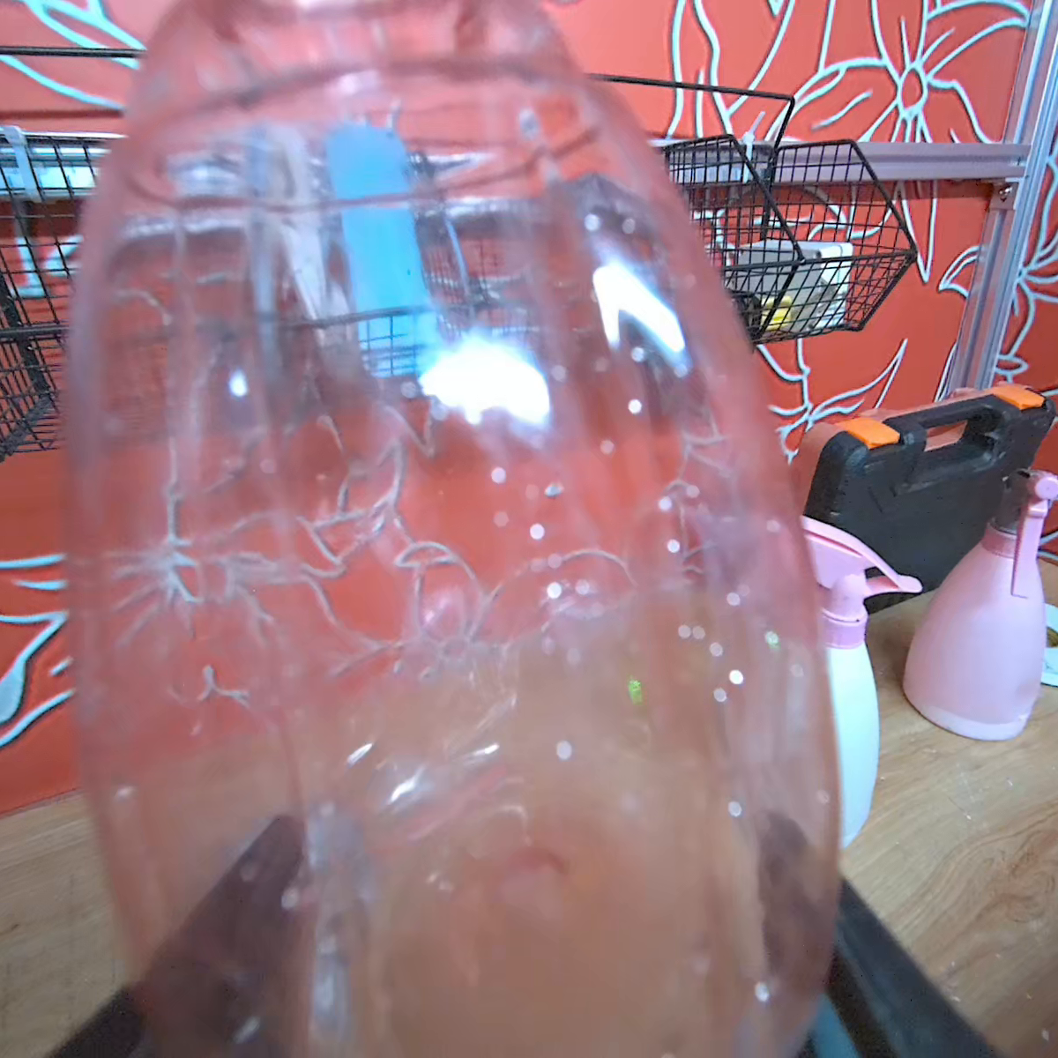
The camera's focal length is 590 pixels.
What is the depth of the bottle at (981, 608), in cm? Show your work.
Actual size: about 15.4 cm
Edge pixels: (965, 736), (993, 519)
Size in the image = sqrt((993 - 965)^2 + (736 - 519)^2) = 219 px
Depth = focal length * actual size / size in the image = 590 * 15.4 / 219 = 41.5 cm
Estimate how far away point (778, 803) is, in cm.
32.1
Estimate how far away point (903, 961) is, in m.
0.066
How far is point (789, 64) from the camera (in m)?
0.512
